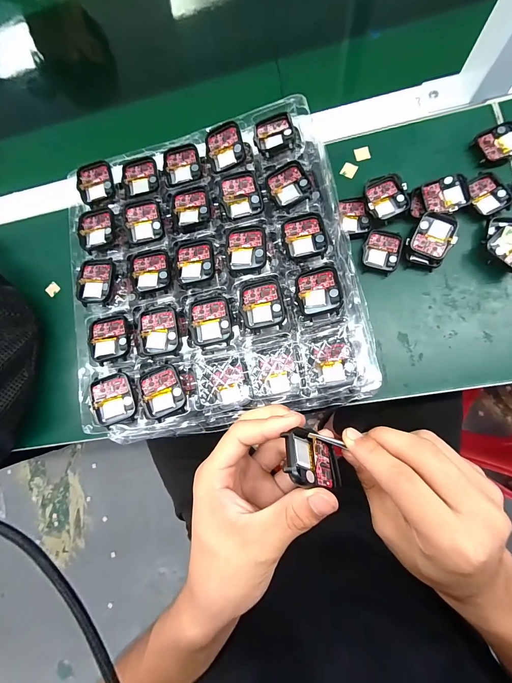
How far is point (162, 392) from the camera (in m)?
0.253
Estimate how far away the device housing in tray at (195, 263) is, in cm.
27.2
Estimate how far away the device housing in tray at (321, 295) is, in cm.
24.8
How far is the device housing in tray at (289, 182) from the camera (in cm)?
26.9
